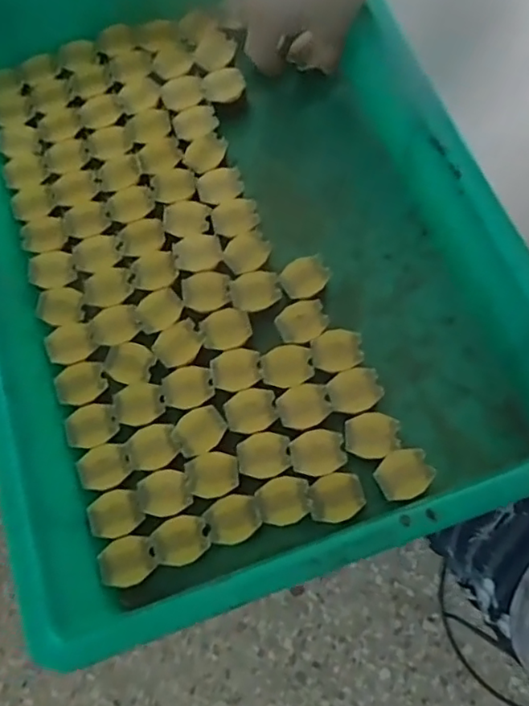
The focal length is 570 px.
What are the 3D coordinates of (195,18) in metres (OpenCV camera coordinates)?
(-0.050, -0.247, 0.440)

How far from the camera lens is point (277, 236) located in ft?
1.288

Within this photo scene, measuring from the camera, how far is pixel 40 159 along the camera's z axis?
0.418 metres

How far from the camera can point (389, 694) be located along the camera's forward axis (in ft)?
3.070

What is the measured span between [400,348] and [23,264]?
0.819 feet

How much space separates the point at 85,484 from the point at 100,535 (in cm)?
3.0

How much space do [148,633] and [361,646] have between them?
0.850 metres

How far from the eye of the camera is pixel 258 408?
0.334m

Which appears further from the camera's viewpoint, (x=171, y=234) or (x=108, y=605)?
(x=171, y=234)

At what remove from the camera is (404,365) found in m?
0.345

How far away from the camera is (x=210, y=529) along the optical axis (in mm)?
313

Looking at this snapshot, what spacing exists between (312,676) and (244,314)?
852mm

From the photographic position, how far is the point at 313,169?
0.406 metres

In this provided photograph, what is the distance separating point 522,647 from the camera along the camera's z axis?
45.4 centimetres

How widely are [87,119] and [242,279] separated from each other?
0.175m

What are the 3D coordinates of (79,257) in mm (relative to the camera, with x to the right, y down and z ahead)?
(-121, -62, 386)

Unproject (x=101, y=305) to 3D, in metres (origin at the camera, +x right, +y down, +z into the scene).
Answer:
(-0.104, -0.030, 0.373)

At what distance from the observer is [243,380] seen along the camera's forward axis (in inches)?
13.47

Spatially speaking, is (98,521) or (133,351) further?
(133,351)

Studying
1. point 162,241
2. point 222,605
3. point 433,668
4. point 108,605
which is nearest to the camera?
point 222,605

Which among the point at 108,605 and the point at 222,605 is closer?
the point at 222,605

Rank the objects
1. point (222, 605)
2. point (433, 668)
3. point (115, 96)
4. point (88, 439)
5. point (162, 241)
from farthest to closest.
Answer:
point (433, 668) → point (115, 96) → point (162, 241) → point (88, 439) → point (222, 605)

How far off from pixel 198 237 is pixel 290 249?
6.1cm
